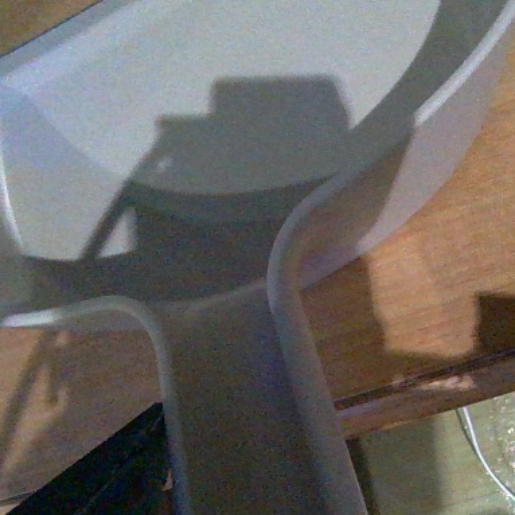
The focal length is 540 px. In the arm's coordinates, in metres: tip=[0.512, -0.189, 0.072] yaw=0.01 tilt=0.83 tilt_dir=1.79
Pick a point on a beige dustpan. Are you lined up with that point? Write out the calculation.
Beige dustpan: pixel (218, 106)
Where the gripper would land if lowered vertically: (442, 464)
Error right in the picture ~ -0.068 m
Error up in the picture ~ 0.121 m
Picture right, in the arm's axes = (cos(yaw), sin(yaw)) = (cos(0.01), sin(0.01)) = (1.000, 0.010)
Picture up, in the arm's axes = (-sin(yaw), cos(yaw)) = (-0.010, 1.000)
Move = error right * picture right + error up * picture up = -0.068 * (1.000, 0.010) + 0.121 * (-0.010, 1.000) = (-0.069, 0.120) m
New position = tip + move = (0.512, -0.189) + (-0.069, 0.120) = (0.443, -0.069) m
Distance to move = sqrt((-0.069)**2 + 0.120**2) = 0.138 m
Lined up (within 0.02 m)? 0.138 >= 0.02, so no
